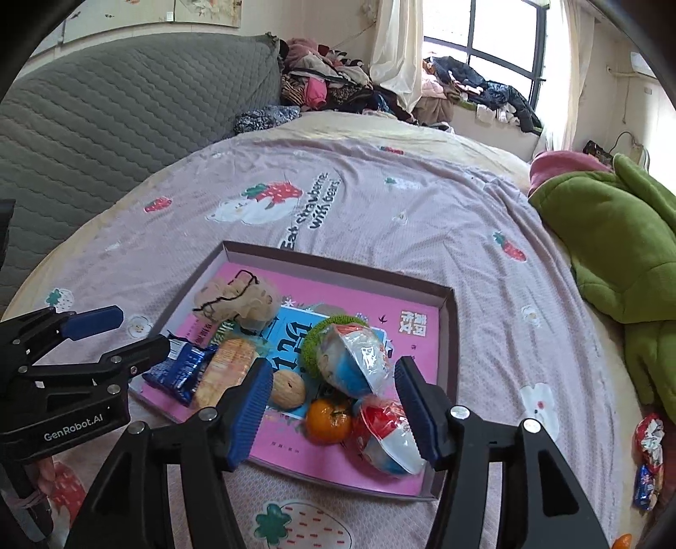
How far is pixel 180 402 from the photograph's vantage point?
20.1 centimetres

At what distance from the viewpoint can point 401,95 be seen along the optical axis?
155.7 cm

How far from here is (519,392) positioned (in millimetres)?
216

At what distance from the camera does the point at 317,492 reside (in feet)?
0.54

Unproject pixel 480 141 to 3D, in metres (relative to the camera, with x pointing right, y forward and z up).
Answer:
(1.421, 1.923, 1.512)

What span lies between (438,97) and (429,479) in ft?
8.58

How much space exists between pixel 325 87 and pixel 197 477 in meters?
1.86

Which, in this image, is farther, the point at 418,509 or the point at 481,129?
the point at 481,129

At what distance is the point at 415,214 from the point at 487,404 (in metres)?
0.33

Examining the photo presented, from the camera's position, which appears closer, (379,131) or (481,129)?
(379,131)

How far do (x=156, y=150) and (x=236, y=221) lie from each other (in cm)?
61.6

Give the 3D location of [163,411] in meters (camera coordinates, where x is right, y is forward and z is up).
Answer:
(-0.154, 0.179, -0.104)

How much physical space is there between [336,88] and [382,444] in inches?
73.61

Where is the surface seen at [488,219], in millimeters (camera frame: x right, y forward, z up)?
(300, 432, 150)

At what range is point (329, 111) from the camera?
1.23 meters

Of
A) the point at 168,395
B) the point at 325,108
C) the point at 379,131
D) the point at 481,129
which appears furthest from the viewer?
the point at 481,129

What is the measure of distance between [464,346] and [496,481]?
15.5 centimetres

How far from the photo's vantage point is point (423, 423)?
0.254 ft

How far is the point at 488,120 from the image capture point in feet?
5.69

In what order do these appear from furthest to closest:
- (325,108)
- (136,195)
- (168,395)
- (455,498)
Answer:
(325,108) > (136,195) > (168,395) > (455,498)

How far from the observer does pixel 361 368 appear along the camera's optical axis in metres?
0.17

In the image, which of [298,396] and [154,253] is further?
[154,253]

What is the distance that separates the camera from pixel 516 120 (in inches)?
62.79
